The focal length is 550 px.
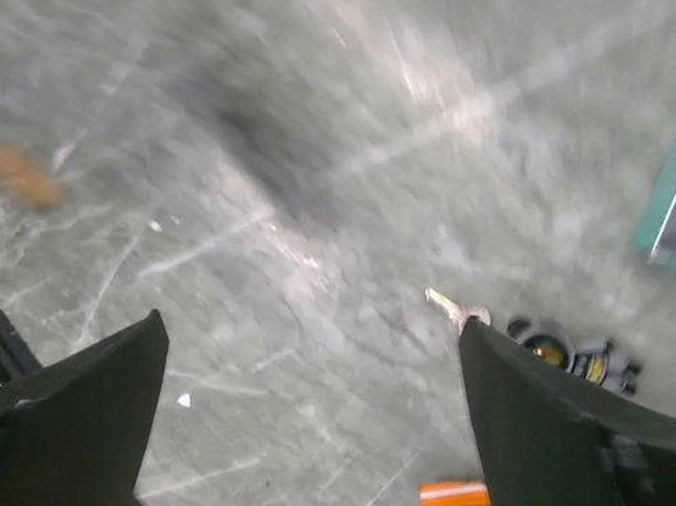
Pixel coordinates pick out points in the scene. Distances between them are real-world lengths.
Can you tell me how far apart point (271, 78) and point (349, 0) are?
0.058 meters

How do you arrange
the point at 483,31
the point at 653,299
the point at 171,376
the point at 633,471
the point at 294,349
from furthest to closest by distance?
the point at 171,376
the point at 294,349
the point at 483,31
the point at 653,299
the point at 633,471

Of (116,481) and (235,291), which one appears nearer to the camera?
(116,481)

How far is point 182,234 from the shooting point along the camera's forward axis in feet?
1.064

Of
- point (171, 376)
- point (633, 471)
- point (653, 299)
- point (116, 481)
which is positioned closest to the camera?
point (633, 471)

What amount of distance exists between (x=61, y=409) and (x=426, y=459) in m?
0.220

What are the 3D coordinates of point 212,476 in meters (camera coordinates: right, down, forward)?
(-0.075, 0.133, 0.320)

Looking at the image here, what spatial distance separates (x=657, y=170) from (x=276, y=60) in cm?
19.7

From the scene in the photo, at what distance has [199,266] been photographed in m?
0.321

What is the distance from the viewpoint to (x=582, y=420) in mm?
79

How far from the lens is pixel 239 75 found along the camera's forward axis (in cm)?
31.0

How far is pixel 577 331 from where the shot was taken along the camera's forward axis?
25.2 centimetres

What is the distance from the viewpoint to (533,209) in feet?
0.848

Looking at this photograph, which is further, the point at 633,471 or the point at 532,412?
the point at 532,412

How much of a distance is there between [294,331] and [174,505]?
0.139 m

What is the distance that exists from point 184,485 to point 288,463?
7.4 cm

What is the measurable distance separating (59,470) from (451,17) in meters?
0.257

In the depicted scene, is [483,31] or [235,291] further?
[235,291]

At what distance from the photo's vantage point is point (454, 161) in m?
0.271

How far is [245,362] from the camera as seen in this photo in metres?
0.311

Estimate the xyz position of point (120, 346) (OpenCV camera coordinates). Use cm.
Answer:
(-4.9, 2.1, 12.1)

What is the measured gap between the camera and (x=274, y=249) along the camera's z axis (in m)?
0.304

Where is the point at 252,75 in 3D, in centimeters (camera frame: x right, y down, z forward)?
(-4.8, -9.9, 30.7)
